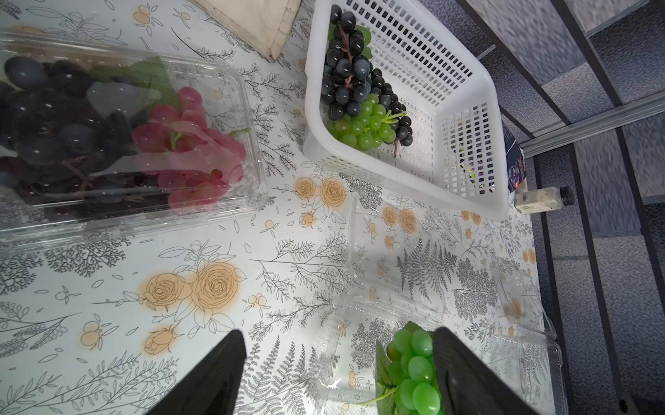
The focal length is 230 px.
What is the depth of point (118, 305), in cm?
19.0
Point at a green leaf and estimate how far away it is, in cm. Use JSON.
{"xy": [384, 362], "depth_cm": 23.1}
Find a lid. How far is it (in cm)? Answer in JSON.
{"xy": [564, 191], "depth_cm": 53.6}
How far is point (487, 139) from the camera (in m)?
0.400
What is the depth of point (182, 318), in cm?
21.0
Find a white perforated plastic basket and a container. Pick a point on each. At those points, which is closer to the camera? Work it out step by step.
White perforated plastic basket: pixel (449, 172), depth ~ 43.2 cm
Container: pixel (396, 260), depth ~ 35.8 cm
Comparison: 35.8 < 43.2
Answer: container
